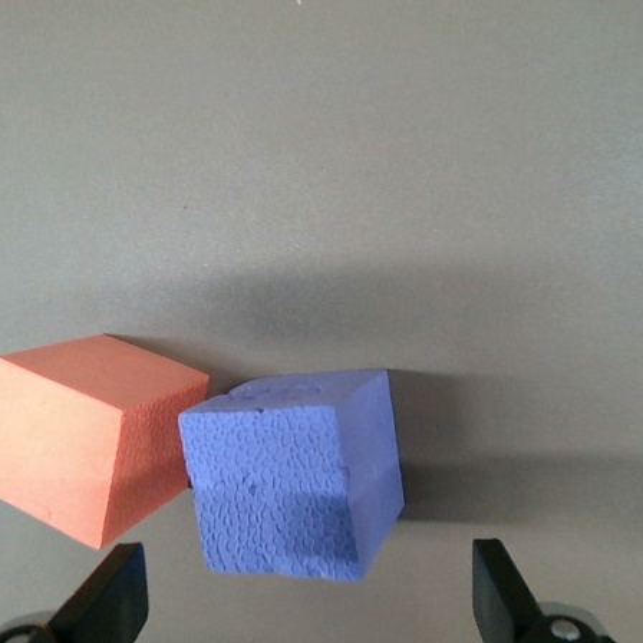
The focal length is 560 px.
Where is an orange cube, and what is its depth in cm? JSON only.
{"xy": [81, 441], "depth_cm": 20.3}
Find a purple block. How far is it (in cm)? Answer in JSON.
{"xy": [292, 455], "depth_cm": 17.3}
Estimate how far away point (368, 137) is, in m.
0.210
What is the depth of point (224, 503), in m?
0.185
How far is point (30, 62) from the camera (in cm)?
25.2
